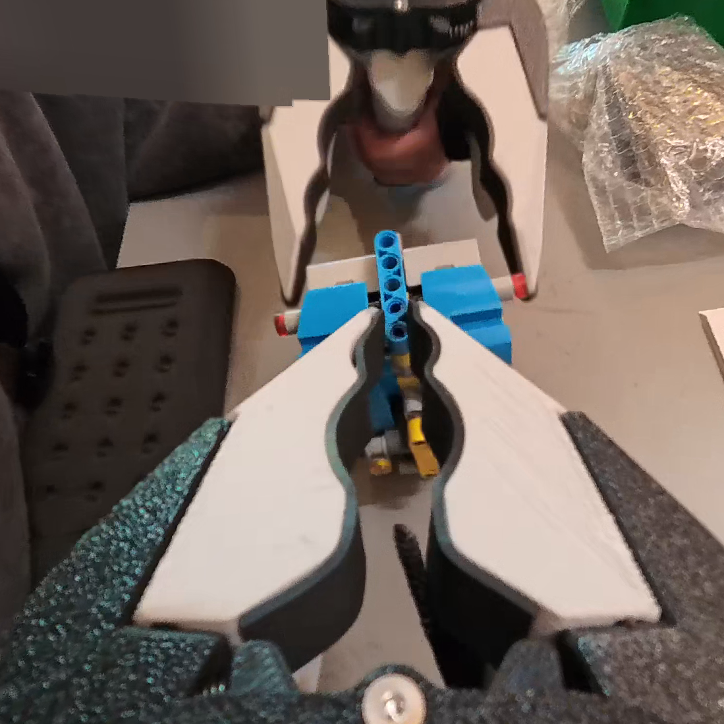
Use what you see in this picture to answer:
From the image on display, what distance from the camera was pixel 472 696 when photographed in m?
0.05

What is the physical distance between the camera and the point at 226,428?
0.10m

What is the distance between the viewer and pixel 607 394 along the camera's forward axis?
25.1 cm

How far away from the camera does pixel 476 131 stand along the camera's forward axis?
20.4cm

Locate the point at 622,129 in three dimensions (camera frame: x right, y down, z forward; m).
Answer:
(0.139, -0.123, 0.272)

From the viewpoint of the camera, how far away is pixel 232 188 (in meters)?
0.36

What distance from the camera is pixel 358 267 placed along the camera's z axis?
17.5 centimetres

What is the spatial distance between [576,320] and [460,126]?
117 mm

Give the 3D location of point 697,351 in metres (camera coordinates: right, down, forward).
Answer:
(0.168, -0.006, 0.252)

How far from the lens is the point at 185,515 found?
0.08 m

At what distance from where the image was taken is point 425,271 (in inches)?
6.53

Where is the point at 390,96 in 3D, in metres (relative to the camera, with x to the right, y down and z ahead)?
(0.013, -0.113, 0.227)

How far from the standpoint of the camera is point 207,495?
0.08 meters
